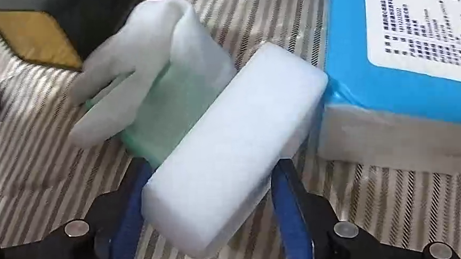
1. Tell me the width of the white sponge block at pixel x=206, y=188 in the real world. In inches, please.
1.2
2. I want to know how far the blue tissue pack at pixel x=413, y=97 is from the camera. In inches, please.
4.4
